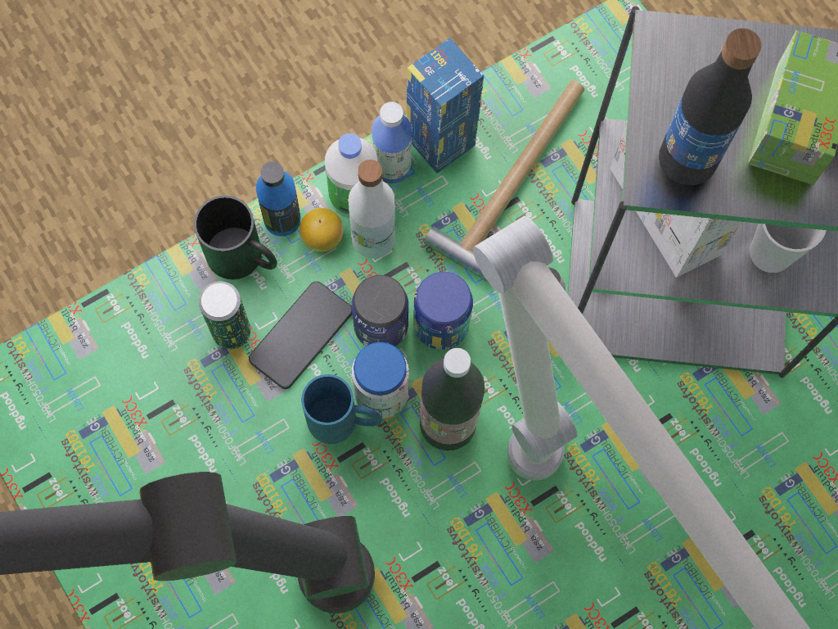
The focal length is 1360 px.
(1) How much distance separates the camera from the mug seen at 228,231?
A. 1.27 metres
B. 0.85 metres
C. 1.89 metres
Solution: C
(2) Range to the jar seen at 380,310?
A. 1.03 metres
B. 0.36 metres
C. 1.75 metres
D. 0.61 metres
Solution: C
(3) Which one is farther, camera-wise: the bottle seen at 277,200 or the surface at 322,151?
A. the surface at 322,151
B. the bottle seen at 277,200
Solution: A
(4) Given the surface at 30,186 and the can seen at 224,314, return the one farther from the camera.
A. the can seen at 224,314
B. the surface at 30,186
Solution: B
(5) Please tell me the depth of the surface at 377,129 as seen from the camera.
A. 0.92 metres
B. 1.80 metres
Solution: B
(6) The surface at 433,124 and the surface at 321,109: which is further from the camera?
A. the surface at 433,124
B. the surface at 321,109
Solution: B
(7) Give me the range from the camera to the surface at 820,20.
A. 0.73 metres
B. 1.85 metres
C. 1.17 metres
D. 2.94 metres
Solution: D
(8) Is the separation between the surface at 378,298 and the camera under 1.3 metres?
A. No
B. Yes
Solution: A
